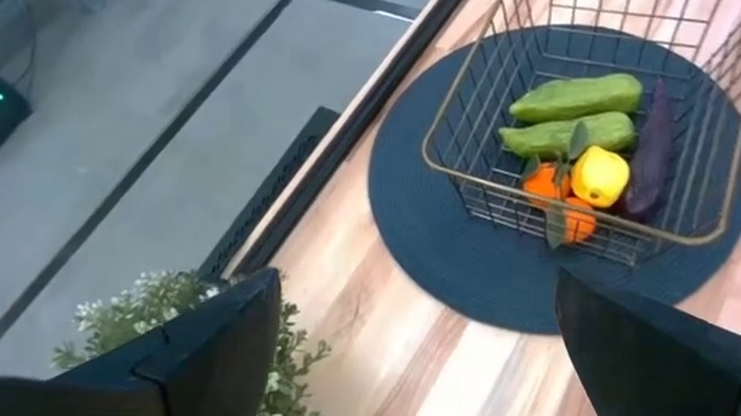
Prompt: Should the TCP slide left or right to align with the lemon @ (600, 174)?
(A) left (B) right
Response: (B) right

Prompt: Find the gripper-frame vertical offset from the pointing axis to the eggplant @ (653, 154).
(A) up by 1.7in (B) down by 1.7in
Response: (B) down by 1.7in

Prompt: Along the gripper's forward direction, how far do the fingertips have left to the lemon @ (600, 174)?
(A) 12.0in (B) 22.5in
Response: (A) 12.0in

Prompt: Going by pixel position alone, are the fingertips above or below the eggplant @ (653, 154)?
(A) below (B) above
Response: (A) below

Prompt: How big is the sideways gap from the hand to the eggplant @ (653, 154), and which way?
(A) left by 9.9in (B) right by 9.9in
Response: (B) right by 9.9in

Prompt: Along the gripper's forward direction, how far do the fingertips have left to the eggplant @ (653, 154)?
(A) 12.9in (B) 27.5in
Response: (A) 12.9in

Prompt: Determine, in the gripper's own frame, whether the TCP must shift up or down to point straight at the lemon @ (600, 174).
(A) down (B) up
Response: (A) down

